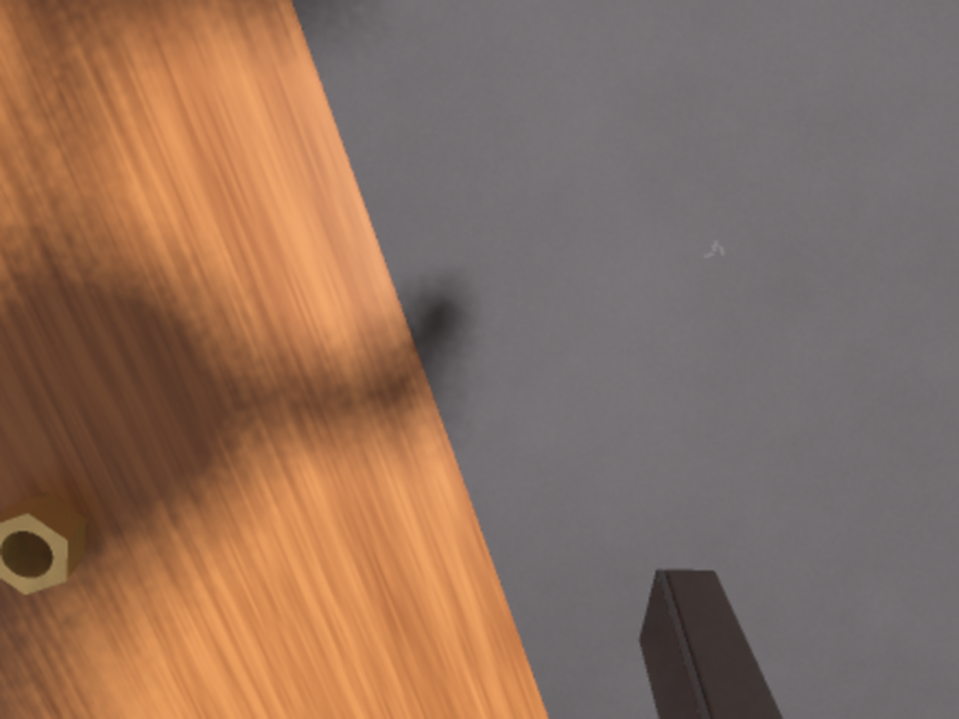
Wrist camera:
After a 10 centimeters push forward along its pointing axis, is the end effector still shy of the nut at column 29, row 560? Reply YES or NO. -> NO
How far would my fingertips travel in a straight line to get to the spot at column 936, row 357? Measure in centimetres. Just the number. -> 15.6
How far must the arm move sideways so the gripper is aligned with the nut at column 29, row 560? Measure in centimetres. -> 8.5 left
